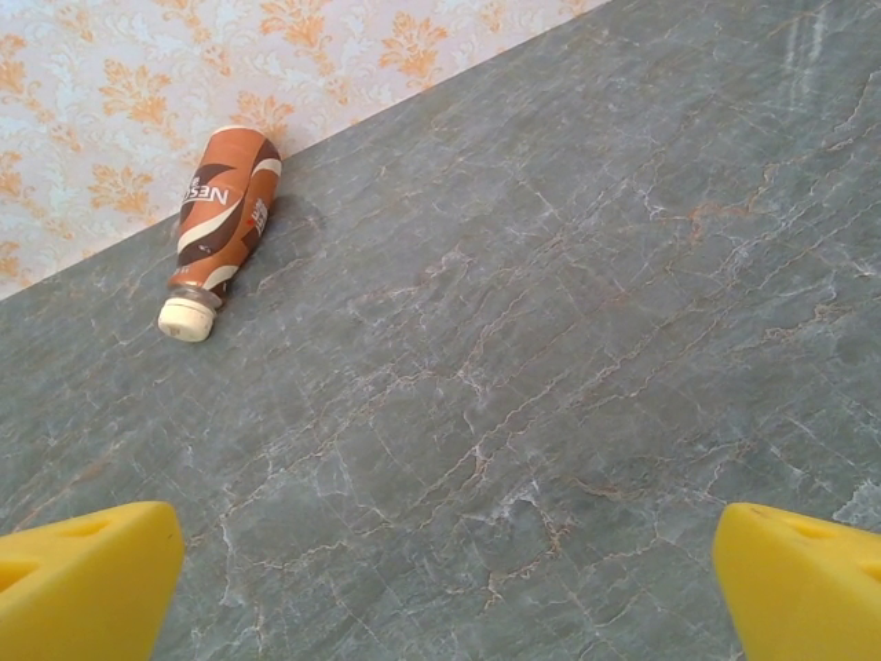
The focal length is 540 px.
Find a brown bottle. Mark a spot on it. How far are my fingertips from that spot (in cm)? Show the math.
Where the fingertips would meet: at (448, 528), depth ≈ 9.3 cm
Brown bottle: at (222, 212), depth ≈ 37.2 cm
Ahead = object depth − fingertip depth = 37.2 − 9.3 = 27.9 cm
Right of the fingertips ≈ -15.5 cm
Down from the fingertips ≈ -11.4 cm
Straight-line distance = √(ahead² + right² + down²) = √(27.9² + (-15.5)² + (-11.4)²) = 33.9 cm
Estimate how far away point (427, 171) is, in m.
0.40
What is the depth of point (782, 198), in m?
0.28
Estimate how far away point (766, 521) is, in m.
0.08
